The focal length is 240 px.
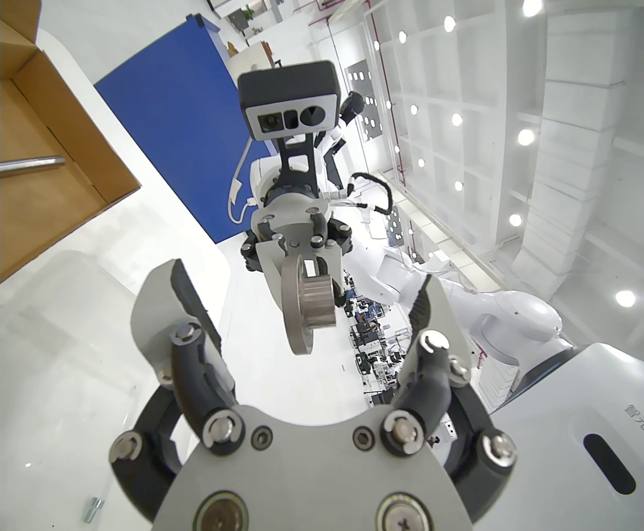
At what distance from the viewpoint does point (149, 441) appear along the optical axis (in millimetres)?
69

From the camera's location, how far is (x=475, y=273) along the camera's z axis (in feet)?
18.102

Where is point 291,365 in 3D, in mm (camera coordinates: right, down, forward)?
(-219, 921, 2356)

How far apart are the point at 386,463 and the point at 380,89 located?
8.170 m

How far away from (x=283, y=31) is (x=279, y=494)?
26.282ft

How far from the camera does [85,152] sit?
1.068 ft

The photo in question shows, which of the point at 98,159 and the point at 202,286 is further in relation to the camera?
the point at 202,286

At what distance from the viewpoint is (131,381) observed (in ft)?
0.986

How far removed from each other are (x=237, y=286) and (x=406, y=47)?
21.744 feet

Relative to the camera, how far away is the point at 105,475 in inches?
8.94

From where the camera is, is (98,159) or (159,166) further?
(159,166)

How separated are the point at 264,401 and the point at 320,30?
789.0cm

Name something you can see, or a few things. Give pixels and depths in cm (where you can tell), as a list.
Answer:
- disc [307, 306]: 13.6 cm
- thin metal rod [30, 163]

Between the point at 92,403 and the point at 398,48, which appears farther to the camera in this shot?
the point at 398,48

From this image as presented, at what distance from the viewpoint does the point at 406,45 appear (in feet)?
16.652

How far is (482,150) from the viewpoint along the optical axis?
181.93 inches

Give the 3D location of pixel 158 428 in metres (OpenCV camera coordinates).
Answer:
(-0.049, 0.050, 0.074)

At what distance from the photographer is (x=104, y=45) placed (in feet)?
4.559
